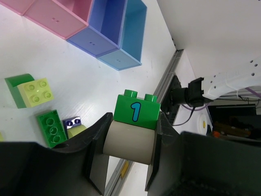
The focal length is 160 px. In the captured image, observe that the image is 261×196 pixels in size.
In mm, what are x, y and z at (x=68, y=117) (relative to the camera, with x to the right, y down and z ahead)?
(-116, 34, 300)

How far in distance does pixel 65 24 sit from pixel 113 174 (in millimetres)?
329

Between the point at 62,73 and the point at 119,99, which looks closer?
the point at 119,99

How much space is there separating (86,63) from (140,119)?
0.857 ft

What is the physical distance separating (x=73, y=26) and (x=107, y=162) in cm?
23.7

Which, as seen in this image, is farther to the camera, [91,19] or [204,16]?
[204,16]

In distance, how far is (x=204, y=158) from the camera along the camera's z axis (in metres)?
0.04

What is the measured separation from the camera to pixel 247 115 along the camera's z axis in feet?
11.73

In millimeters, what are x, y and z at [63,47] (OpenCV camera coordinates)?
(-127, -99, 303)

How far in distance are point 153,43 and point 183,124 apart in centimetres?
36.4

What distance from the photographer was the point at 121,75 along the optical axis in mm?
424

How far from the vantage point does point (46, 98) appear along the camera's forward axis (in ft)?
0.71

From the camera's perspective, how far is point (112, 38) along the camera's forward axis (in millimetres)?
333

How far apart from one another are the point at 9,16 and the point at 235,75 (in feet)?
1.60

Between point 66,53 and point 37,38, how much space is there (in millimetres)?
55

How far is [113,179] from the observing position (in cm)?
37.4

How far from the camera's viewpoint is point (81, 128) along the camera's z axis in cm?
29.6

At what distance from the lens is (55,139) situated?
26.9cm

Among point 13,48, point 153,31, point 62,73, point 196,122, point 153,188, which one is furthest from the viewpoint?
point 196,122

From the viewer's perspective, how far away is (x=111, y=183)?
37.0 cm

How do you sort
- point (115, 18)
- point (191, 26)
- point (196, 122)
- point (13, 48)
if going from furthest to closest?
1. point (196, 122)
2. point (191, 26)
3. point (115, 18)
4. point (13, 48)

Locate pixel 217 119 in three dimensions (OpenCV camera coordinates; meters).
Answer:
(2.149, 0.483, 3.928)

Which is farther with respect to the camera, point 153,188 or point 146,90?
point 146,90
